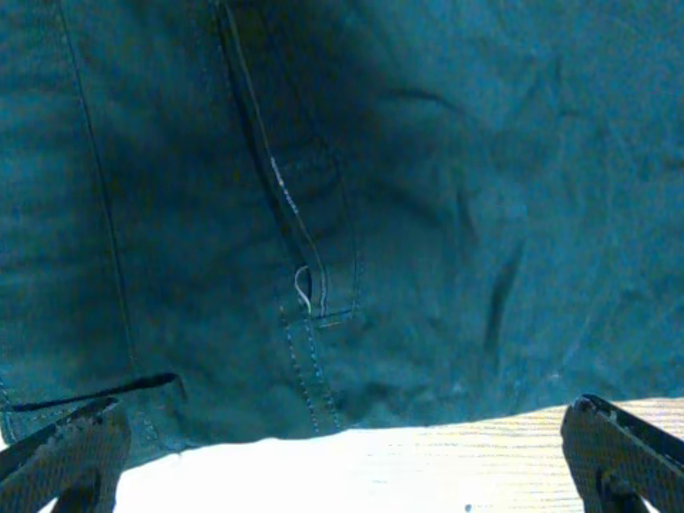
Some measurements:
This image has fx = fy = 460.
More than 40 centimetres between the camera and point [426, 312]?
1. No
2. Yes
1
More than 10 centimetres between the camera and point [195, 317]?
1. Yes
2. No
1
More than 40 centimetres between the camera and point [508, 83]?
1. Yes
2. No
2
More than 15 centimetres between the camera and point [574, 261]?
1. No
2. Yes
2
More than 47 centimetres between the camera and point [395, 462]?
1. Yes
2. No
2
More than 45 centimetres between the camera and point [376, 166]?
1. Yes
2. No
2
